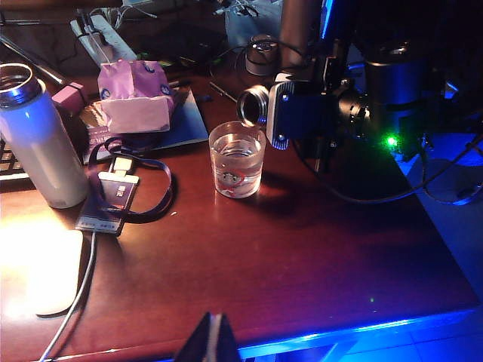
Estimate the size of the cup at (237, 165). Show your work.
Physical span: about 11.2 cm
Endpoints: (237, 121), (237, 197)
Span in pixels = 197 - 121 = 76 px
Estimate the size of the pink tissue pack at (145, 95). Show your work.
Physical span: about 12.0 cm
Endpoints: (100, 97), (173, 94)
Span in pixels = sqrt((173 - 100)^2 + (97 - 94)^2) = 73 px
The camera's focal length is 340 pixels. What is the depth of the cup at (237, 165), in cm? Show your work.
Distance from the camera = focal length * physical span / span in pixels = 340 * 11.2 / 76 = 50.1 cm
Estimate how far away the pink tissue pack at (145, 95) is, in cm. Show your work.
Distance from the camera = focal length * physical span / span in pixels = 340 * 12.0 / 73 = 55.9 cm
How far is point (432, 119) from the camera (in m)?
0.354
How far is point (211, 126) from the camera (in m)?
0.623
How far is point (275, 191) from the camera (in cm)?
53.1
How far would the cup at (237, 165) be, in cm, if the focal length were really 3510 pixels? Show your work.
Distance from the camera = focal length * physical span / span in pixels = 3510 * 11.2 / 76 = 517.3 cm
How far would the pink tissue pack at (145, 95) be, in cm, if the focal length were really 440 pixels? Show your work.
Distance from the camera = focal length * physical span / span in pixels = 440 * 12.0 / 73 = 72.3 cm
